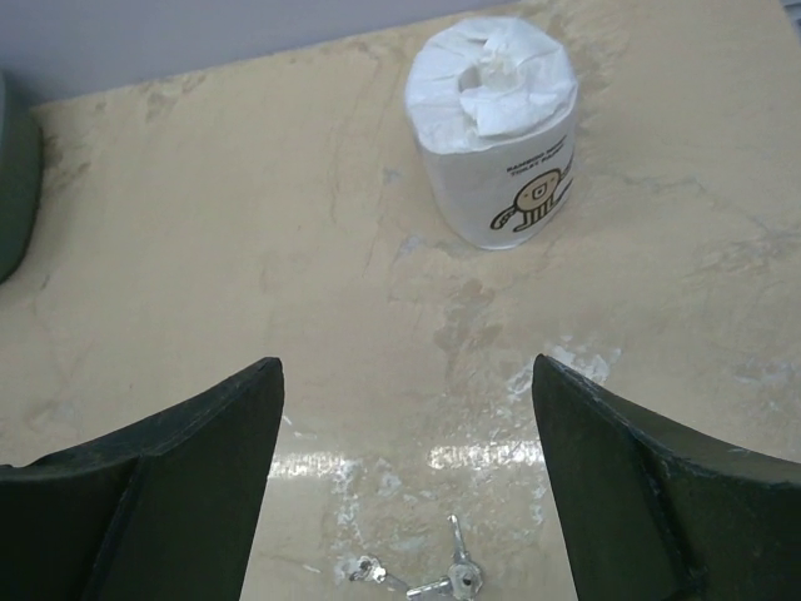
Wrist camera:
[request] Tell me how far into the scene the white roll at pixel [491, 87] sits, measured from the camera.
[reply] It's roughly 282 mm from the lens.
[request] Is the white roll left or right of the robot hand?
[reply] That's right.
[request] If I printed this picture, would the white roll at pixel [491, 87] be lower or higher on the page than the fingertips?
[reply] The white roll at pixel [491, 87] is higher in the picture.
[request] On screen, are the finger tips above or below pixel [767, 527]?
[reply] The finger tips appear above pixel [767, 527] in the photo.
